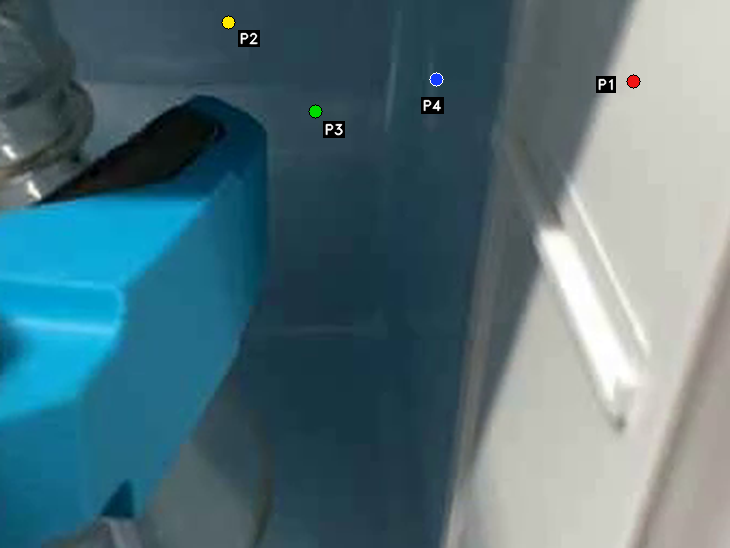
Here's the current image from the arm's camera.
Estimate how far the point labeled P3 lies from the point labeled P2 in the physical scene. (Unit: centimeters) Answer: 3.9
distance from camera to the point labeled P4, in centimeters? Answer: 25.5
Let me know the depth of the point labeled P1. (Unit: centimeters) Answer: 11.5
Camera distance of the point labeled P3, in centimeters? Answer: 31.3
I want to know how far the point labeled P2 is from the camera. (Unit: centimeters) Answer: 29.4
